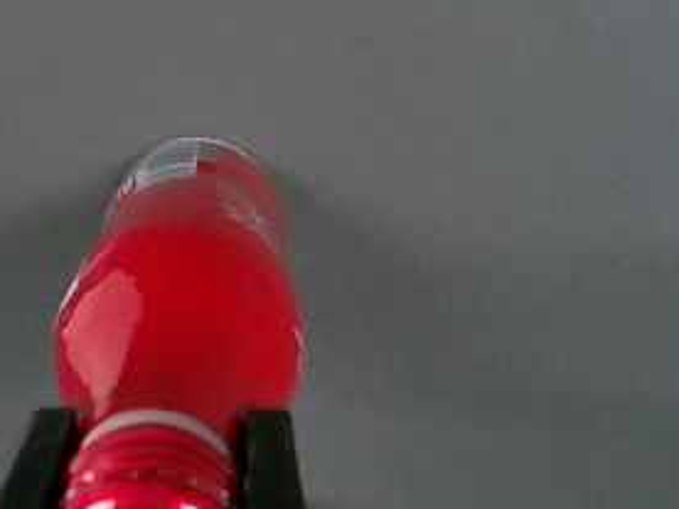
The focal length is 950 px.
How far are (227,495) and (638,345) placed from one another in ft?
0.739

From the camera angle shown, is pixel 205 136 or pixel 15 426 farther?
pixel 15 426

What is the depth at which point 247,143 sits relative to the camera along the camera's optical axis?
0.957ft

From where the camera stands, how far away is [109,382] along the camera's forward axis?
0.153 meters

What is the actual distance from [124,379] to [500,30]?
0.184 m

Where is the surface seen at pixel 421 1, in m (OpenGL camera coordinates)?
(0.025, 0.076, -0.285)

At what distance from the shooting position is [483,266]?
0.311m

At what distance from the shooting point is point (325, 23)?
28.4 centimetres

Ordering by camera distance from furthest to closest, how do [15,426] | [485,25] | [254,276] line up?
1. [15,426]
2. [485,25]
3. [254,276]

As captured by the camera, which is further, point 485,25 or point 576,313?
point 576,313

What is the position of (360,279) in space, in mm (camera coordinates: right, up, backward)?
(6, -7, -308)

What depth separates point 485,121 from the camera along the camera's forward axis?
0.977 feet

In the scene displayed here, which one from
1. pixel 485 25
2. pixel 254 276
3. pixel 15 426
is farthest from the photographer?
pixel 15 426

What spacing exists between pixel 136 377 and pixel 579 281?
197 mm

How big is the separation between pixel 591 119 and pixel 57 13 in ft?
0.547

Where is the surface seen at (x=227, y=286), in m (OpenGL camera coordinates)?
(-0.021, -0.006, -0.178)

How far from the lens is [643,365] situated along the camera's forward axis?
0.326m

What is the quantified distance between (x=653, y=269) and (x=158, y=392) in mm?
212

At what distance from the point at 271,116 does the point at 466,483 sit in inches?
5.46

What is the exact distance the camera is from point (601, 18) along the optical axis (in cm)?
29.2

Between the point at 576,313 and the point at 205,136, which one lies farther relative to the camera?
the point at 576,313

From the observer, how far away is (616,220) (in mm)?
311

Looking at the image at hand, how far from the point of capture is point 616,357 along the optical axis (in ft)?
1.066
